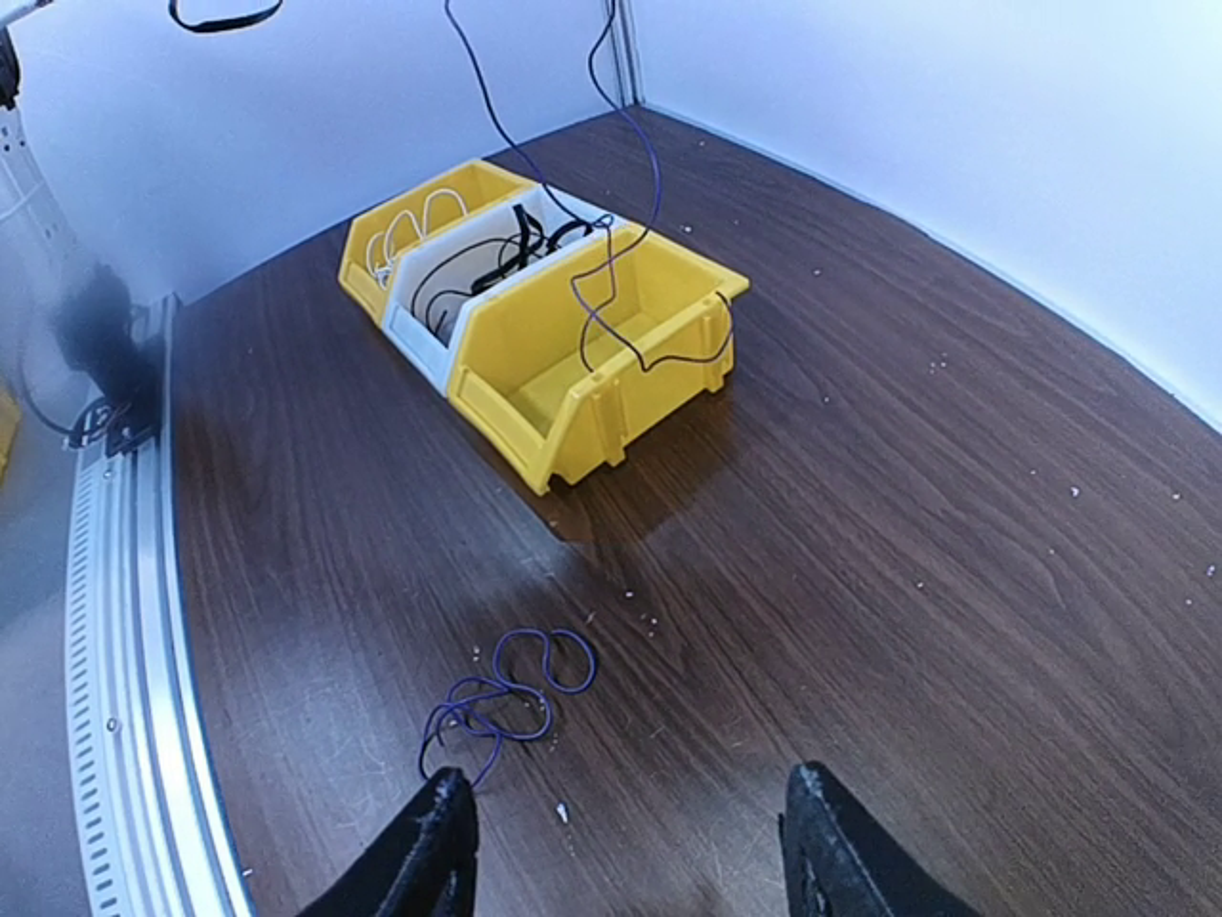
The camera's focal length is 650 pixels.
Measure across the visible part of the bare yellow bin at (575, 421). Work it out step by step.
Physical size ≈ 18.6 cm
Opposite edges: (483, 433), (713, 262)
Size in pixels = √((713 − 483)² + (433 − 262)²) = 287 px
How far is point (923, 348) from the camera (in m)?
0.446
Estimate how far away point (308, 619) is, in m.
0.365
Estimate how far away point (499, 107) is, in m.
0.812
